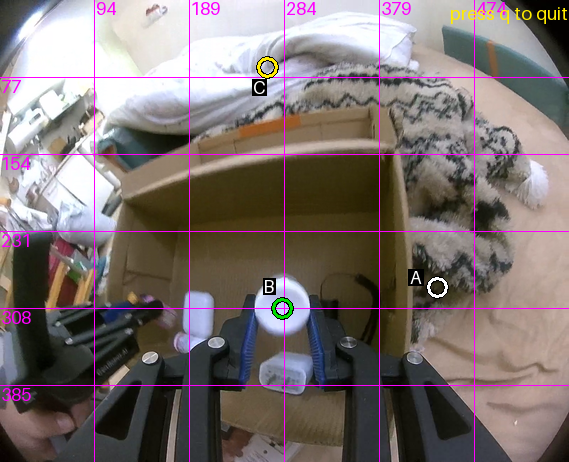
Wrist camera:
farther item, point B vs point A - Point A.
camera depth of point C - 47cm.
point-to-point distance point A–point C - 66cm.
